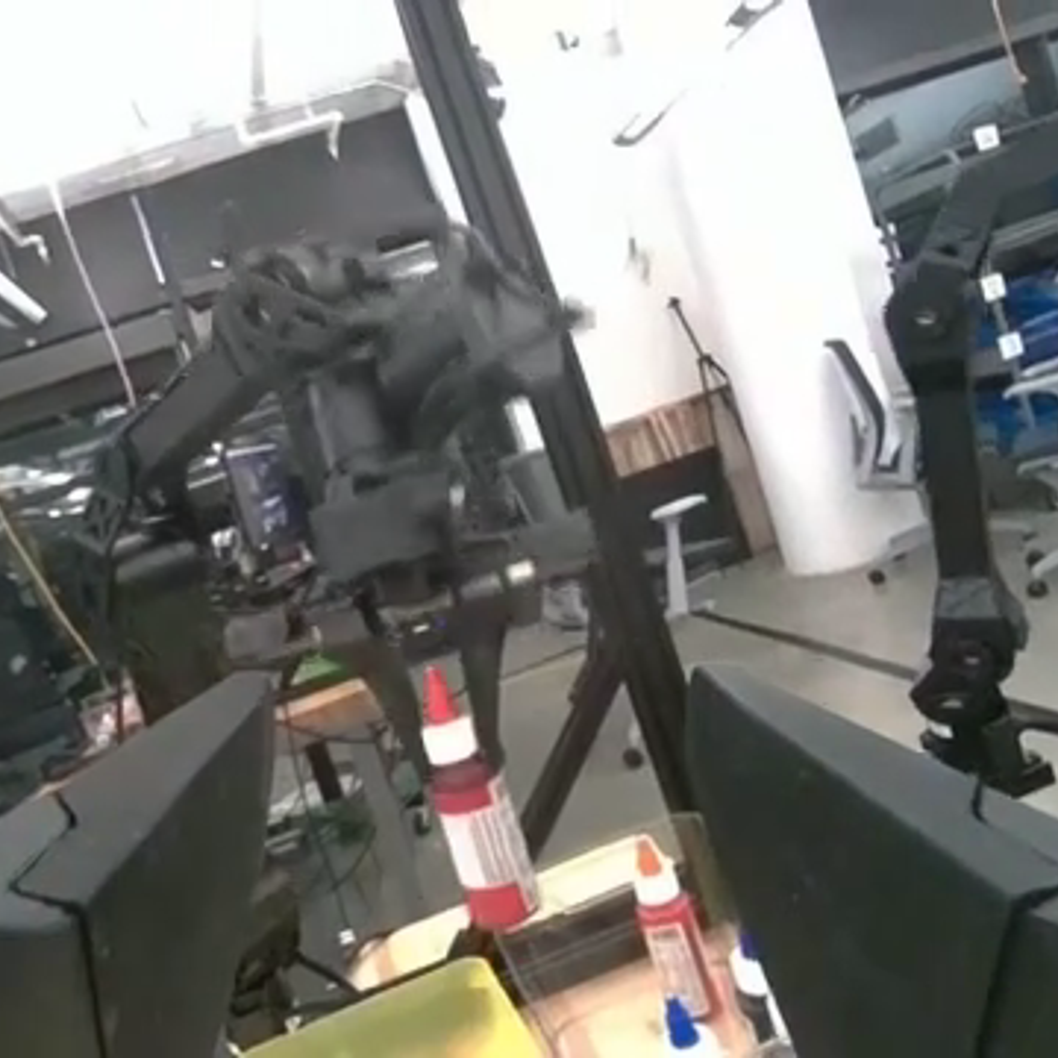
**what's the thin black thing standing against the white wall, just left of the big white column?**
It looks like a black tripod.

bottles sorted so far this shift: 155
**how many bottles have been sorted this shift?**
155 bottles

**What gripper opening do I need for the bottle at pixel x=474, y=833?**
about 3.3 cm

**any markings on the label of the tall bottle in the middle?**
Yes, its white label has lines of small dark print, too blurry to read.

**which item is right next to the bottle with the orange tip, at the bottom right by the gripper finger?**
A white bottle with a blue cap is next to it.

